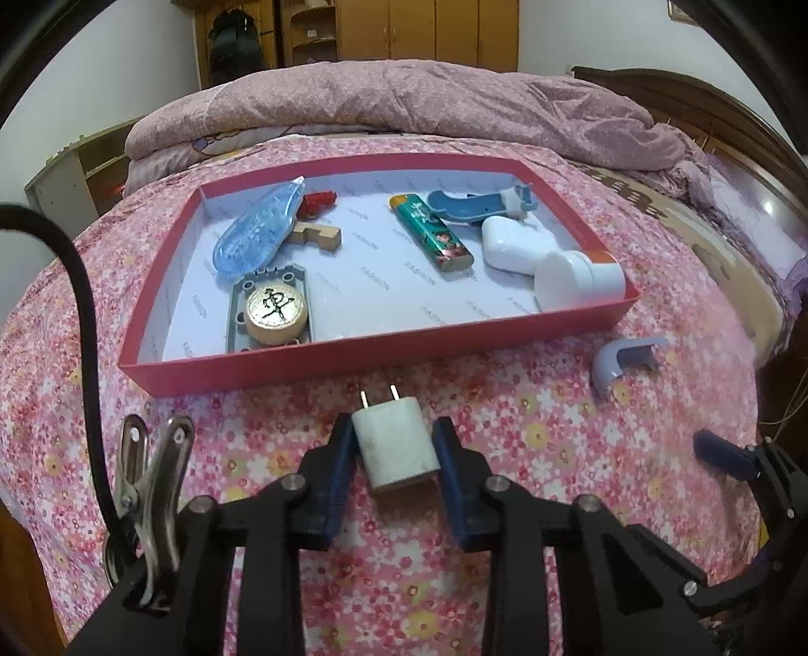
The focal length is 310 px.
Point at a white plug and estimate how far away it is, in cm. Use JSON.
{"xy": [399, 456], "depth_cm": 9.9}
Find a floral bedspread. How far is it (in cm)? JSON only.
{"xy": [394, 586], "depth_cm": 9.1}
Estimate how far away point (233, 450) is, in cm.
11.8
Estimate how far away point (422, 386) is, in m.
0.139
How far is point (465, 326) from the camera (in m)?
0.119
